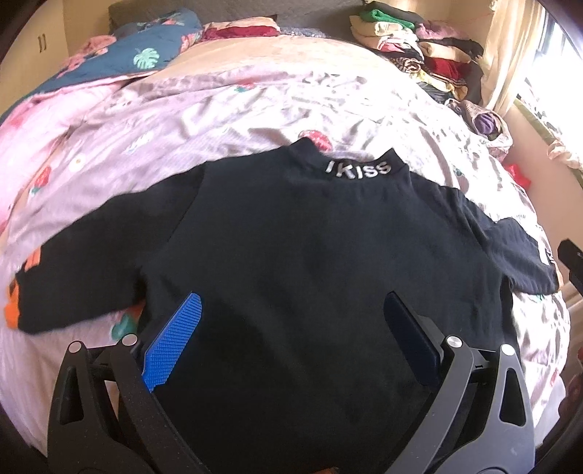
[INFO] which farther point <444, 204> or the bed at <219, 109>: The bed at <219, 109>.
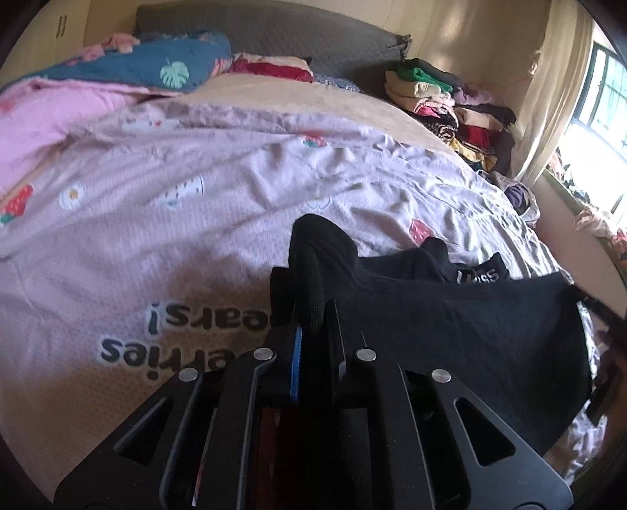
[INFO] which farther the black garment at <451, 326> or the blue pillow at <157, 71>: The blue pillow.
